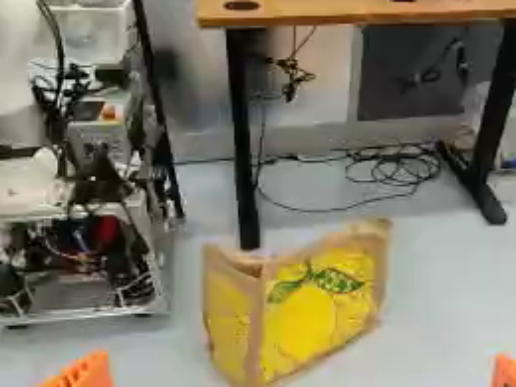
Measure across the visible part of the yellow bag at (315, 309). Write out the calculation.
Physical span ≈ 46.7 cm
Opposite edges: (203, 326), (381, 300)
Span in the image = √((381 − 203)² + (326 − 300)²) = 180 px
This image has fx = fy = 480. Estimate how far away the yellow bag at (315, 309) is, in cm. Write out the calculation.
Distance from the camera = focal length × physical span / span in the image = 480 × 46.7 / 180 = 124.5 cm
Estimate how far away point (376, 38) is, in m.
1.782
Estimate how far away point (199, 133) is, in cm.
192.1
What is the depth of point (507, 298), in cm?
140.0
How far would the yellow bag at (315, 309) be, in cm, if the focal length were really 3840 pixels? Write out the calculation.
Distance from the camera = focal length × physical span / span in the image = 3840 × 46.7 / 180 = 996.3 cm
